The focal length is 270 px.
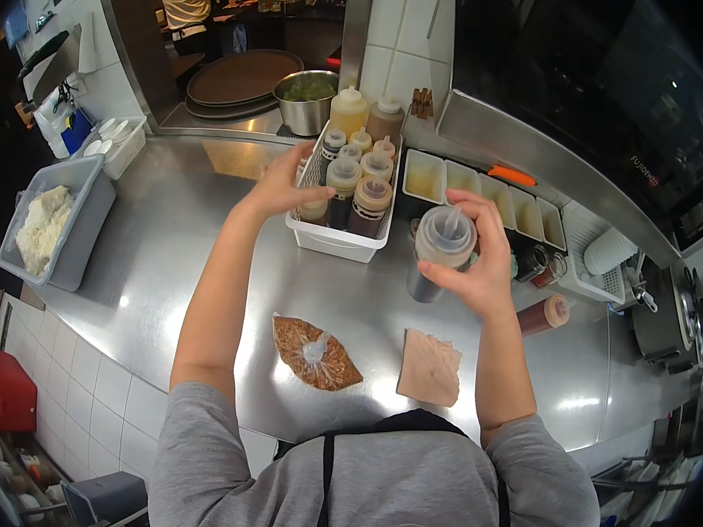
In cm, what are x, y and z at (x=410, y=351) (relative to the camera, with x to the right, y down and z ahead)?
(10.7, 15.9, 46.4)

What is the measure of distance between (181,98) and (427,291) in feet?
3.212

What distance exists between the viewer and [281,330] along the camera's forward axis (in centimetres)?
43.4

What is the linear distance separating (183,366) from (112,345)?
37.6 centimetres

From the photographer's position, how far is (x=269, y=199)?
12.20 inches

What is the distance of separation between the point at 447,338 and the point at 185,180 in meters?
0.772

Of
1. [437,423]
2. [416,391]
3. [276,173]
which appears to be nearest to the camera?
[437,423]

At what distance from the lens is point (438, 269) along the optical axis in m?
0.243

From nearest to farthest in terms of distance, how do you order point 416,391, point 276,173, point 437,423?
1. point 437,423
2. point 276,173
3. point 416,391

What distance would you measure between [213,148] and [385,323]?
2.115 feet

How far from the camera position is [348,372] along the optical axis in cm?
41.4

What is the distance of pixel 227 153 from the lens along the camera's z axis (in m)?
0.637

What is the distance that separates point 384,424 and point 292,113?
0.662m

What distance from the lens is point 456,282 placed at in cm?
24.0

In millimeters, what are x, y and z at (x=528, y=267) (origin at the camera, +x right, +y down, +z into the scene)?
(416, 7, 538)

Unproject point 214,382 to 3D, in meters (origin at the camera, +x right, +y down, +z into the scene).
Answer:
(-0.148, 0.131, 0.247)

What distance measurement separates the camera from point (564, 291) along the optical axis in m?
0.566

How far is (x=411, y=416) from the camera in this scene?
10.98 inches

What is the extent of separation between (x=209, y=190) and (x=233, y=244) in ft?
1.453

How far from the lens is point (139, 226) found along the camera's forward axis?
543 mm

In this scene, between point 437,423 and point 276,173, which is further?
point 276,173
